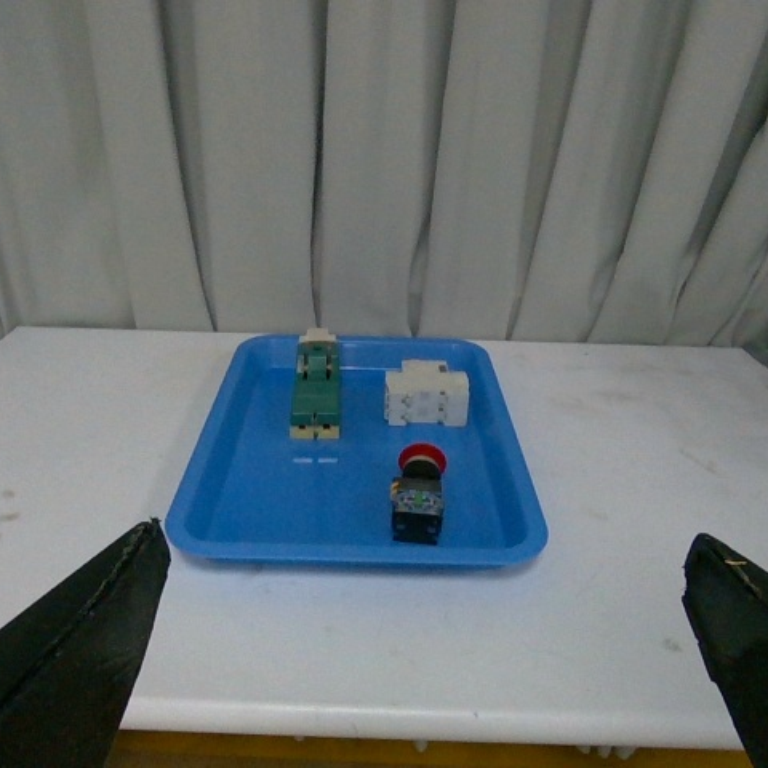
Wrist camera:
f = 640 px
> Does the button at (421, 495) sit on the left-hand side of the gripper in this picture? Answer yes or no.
No
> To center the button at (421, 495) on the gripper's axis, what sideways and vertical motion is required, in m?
Move 0.037 m to the right and 0.222 m down.
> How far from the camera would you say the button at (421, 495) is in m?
I'd say 0.457 m.
